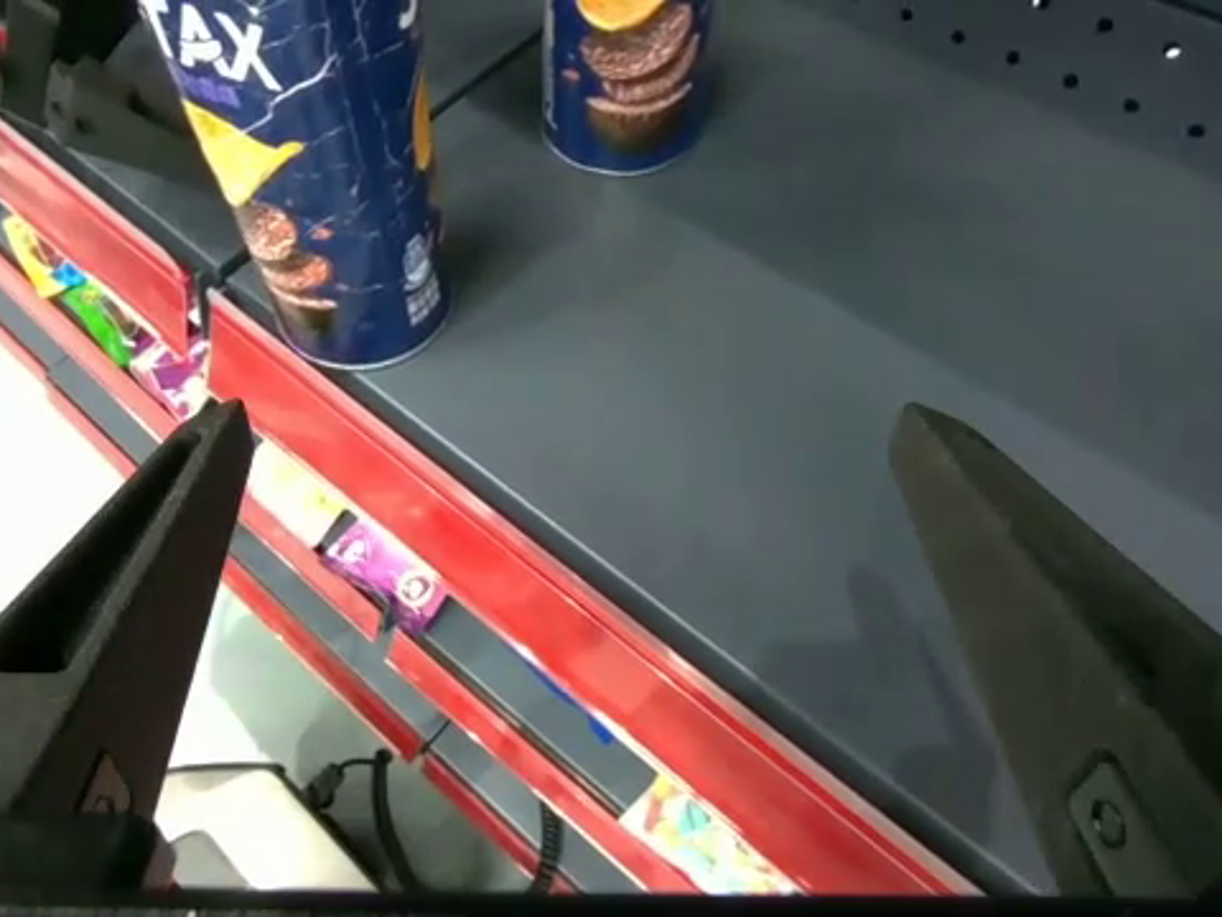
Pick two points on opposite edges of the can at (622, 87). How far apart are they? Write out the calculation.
Physical span ≈ 6.3 cm
Edges: (543, 87), (706, 87)
Apparent span = 706 − 543 = 163 px
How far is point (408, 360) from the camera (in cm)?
29.6
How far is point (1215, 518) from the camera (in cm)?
25.6
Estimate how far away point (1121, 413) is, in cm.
27.6
